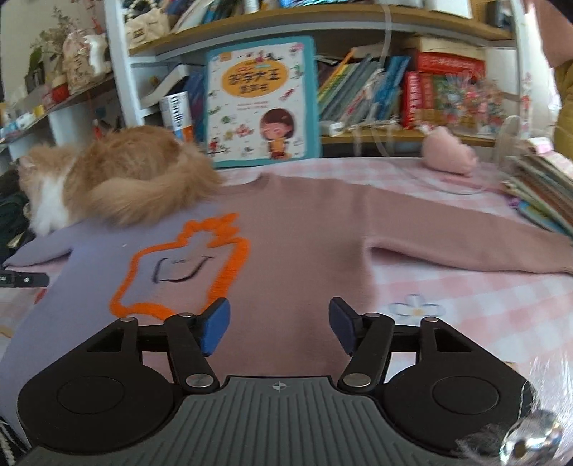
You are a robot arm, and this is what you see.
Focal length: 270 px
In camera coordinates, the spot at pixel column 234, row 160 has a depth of 0.540 metres.
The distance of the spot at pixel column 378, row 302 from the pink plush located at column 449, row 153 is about 0.348 metres.
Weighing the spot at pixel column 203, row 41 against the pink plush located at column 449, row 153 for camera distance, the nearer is the pink plush located at column 449, row 153.
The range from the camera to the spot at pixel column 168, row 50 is 0.516 metres.
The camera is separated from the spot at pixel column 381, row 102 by 0.528 metres.
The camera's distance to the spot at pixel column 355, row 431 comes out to 0.040 metres.
